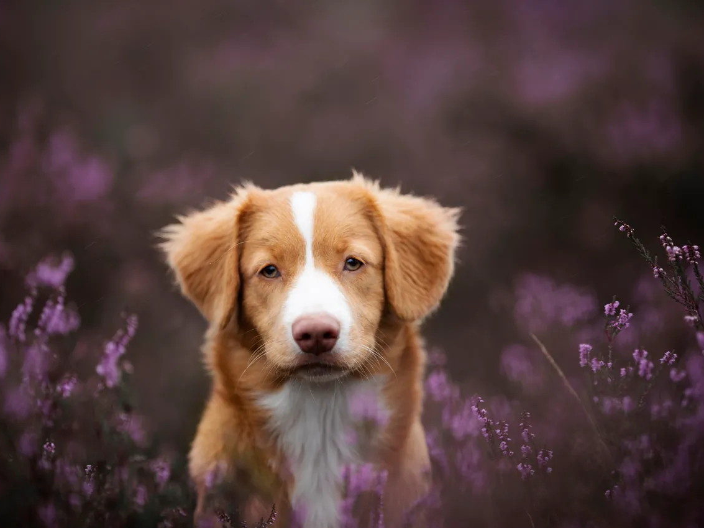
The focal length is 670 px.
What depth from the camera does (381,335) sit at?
3082 mm

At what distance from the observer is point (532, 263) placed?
18.8ft

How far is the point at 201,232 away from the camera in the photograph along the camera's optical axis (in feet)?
11.0

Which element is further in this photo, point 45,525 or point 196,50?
point 196,50

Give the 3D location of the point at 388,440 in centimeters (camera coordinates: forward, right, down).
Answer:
(309, 17, 81)

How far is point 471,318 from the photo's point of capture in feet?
18.6

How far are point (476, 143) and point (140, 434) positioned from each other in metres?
4.12

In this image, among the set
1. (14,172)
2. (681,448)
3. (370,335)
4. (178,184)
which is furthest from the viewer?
(178,184)

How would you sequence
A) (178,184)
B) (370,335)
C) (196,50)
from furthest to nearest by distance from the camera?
1. (196,50)
2. (178,184)
3. (370,335)

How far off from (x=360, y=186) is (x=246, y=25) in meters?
4.65

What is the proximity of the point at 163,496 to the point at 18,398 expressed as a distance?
2.41 ft

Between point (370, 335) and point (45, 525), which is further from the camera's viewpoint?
point (370, 335)

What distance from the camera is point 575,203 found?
578 centimetres

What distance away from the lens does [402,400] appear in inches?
123

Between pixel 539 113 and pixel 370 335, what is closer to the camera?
pixel 370 335

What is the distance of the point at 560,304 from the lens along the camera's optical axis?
4.59m

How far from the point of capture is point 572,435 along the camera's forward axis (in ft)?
9.85

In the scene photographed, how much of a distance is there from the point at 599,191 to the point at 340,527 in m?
3.90

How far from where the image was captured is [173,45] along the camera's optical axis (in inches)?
271

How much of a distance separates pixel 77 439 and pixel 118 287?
2.51 metres

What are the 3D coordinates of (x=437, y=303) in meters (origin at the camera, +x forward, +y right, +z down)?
(3.11, 0.39, 0.18)

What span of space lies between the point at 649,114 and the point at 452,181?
179cm

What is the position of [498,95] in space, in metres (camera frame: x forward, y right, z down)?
(6.47, 1.40, -1.62)
